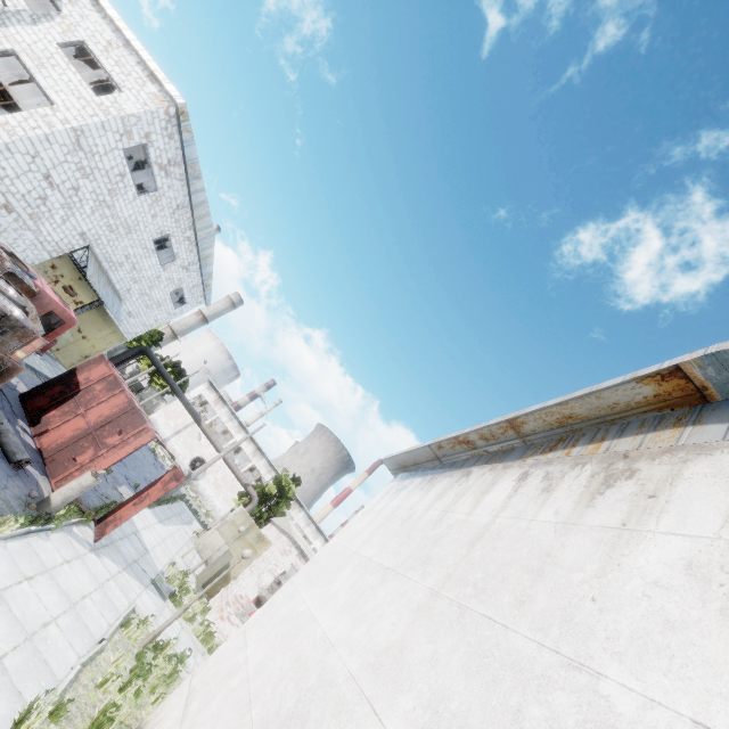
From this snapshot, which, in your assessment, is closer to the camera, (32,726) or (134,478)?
(32,726)

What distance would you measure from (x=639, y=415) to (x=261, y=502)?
110 ft

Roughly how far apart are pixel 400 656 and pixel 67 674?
698 cm

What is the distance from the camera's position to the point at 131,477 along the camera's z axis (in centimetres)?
2211

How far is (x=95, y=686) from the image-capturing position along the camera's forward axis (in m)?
7.29

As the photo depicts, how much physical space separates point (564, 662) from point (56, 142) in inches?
807

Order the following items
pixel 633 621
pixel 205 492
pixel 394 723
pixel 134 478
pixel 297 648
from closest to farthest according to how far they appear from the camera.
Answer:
pixel 633 621, pixel 394 723, pixel 297 648, pixel 134 478, pixel 205 492

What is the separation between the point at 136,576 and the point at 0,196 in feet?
50.7

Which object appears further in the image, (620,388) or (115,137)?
(115,137)

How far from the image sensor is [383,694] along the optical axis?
3842mm

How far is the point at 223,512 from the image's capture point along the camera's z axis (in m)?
47.3

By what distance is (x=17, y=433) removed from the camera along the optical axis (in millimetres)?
11789

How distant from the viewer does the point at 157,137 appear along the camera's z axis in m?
16.4

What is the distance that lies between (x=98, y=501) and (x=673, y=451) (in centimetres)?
1786

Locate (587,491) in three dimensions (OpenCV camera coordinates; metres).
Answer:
(2.74, 1.56, 4.48)

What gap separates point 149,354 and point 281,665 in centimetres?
3227

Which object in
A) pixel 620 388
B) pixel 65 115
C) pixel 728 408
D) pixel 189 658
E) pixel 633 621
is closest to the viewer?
pixel 633 621

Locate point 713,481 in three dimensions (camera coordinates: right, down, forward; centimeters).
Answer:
(326, 109, 340)

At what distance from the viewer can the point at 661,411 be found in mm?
4832

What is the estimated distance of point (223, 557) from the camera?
19.9 meters

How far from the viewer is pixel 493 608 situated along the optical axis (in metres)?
3.85

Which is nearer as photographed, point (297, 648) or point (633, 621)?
point (633, 621)

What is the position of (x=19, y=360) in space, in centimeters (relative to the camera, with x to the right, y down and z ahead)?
(-729, -8, 771)
